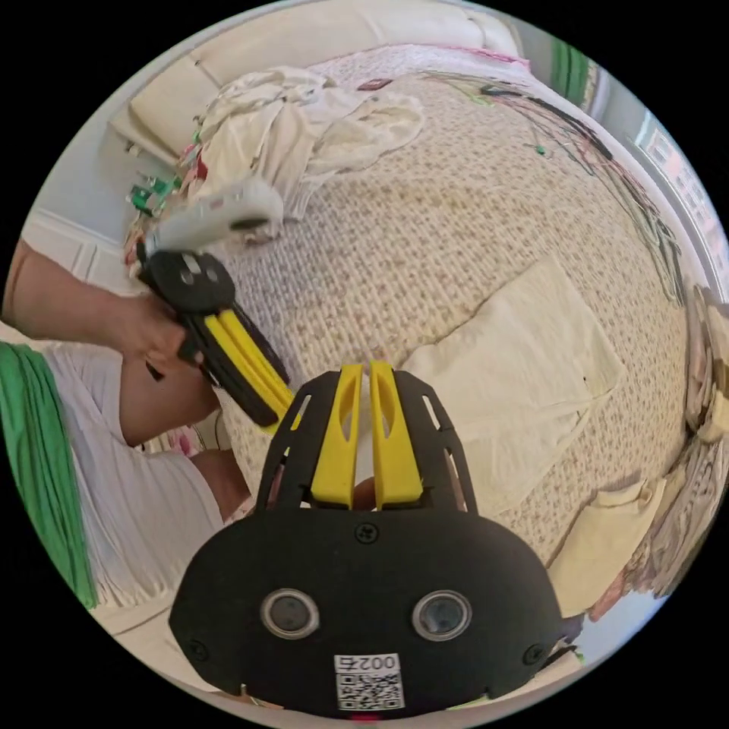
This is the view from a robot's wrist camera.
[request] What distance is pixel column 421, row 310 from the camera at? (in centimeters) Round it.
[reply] 24 cm.
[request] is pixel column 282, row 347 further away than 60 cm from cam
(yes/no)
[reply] No.
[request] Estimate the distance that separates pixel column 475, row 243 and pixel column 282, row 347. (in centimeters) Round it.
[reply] 30 cm.
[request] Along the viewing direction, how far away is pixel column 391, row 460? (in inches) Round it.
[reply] 3 in.
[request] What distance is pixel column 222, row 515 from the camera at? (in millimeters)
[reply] 274 mm.
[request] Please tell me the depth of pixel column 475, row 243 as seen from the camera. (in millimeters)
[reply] 238 mm.
